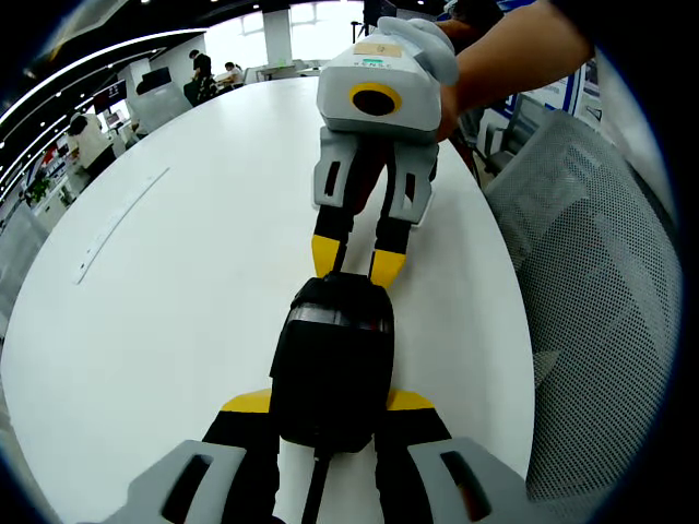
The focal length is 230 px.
* **camera-to-spot at (x=480, y=248) distance (cm):** 21.5
* **the spot at (x=268, y=214) camera range (cm):** 24.2
* **lens-to-spot at (x=475, y=359) distance (cm):** 15.0
